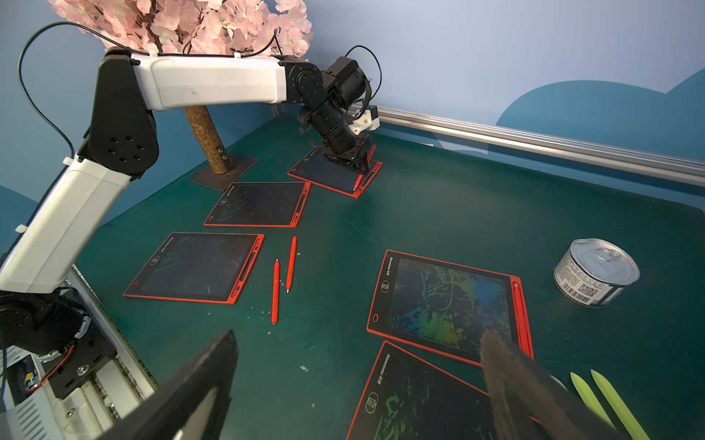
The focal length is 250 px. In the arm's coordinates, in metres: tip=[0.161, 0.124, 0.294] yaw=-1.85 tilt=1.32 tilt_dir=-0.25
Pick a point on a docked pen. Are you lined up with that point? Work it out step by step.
Docked pen: pixel (520, 316)
Spot straight below the gripper: below the image
Error right in the image ≈ 0.227 m
Error up in the image ≈ 0.143 m
Image right, in the arm's axes = (cos(yaw), sin(yaw)) = (cos(-1.85), sin(-1.85)) = (-0.276, -0.961)
Image up, in the arm's axes = (-sin(yaw), cos(yaw)) = (0.961, -0.276)
Move = error right × image right + error up × image up = 0.227 × (-0.276, -0.961) + 0.143 × (0.961, -0.276) = (0.075, -0.258) m
Goal = tip + move = (0.161, 0.124) + (0.075, -0.258) = (0.236, -0.134) m
Distance to move = √(0.075² + (-0.258)²) = 0.269 m
Lined up (within 0.02 m)? 0.269 ≥ 0.02, so no
